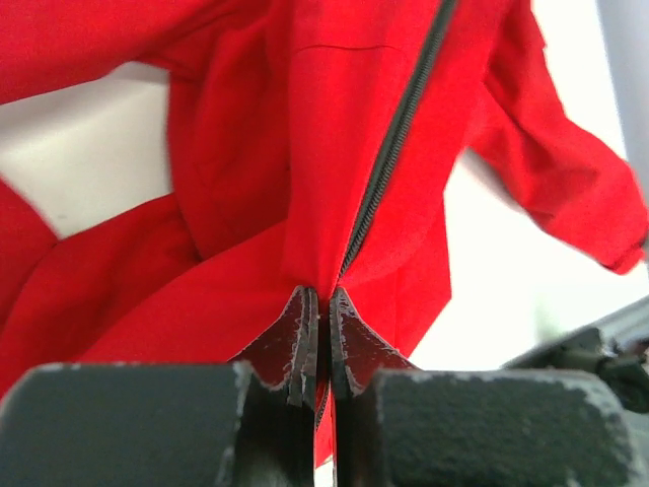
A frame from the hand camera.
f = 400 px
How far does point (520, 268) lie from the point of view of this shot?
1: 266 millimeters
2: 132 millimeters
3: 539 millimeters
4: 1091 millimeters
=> 3: 539 millimeters
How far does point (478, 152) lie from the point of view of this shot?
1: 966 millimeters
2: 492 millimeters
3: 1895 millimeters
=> 2: 492 millimeters
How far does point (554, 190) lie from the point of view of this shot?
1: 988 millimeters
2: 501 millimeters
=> 2: 501 millimeters
